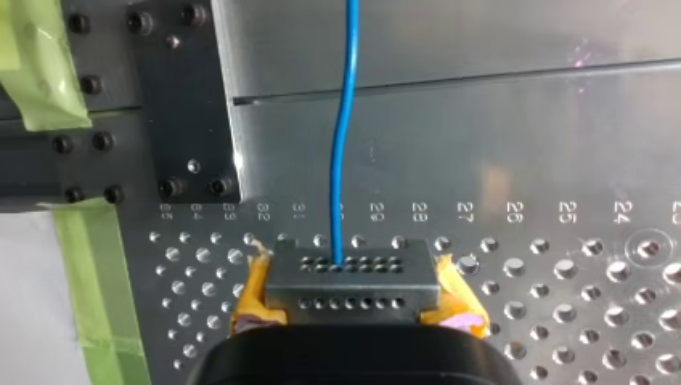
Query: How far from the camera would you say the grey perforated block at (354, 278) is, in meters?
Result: About 0.119 m
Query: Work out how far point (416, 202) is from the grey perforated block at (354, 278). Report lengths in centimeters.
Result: About 10.4 cm
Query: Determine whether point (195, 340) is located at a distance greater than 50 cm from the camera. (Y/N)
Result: N
